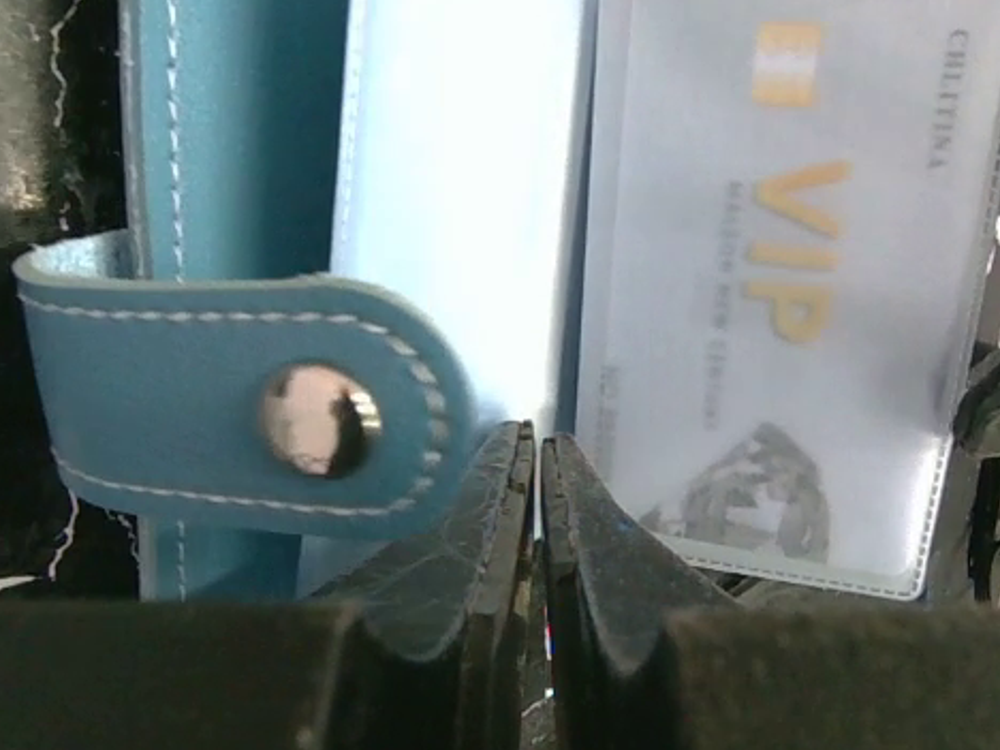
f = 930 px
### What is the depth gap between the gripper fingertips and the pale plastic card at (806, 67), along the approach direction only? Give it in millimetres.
29

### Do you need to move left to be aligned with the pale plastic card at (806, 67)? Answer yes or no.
no

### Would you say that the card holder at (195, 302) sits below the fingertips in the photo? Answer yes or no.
no

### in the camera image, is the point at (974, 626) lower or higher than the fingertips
lower

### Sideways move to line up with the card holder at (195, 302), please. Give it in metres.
0.030 left

